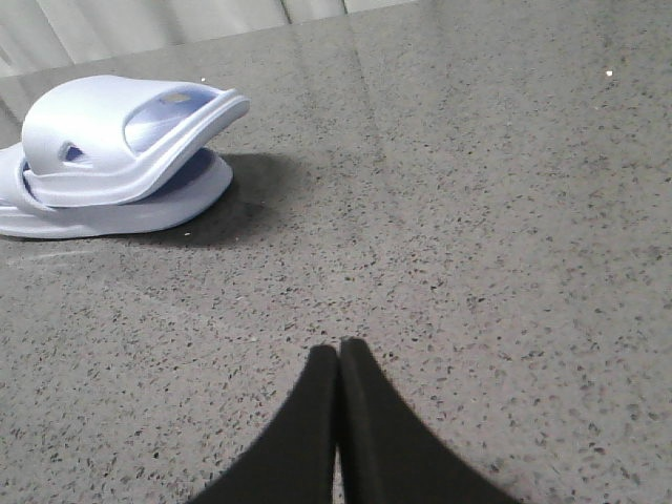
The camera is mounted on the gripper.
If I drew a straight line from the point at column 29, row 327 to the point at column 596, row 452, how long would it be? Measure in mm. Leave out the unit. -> 304
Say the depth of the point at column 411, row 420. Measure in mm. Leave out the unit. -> 81
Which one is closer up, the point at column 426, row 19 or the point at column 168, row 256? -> point at column 168, row 256
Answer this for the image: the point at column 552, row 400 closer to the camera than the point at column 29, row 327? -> Yes.
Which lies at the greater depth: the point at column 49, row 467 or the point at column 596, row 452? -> point at column 49, row 467
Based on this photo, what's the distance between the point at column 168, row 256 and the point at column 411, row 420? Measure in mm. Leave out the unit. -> 271
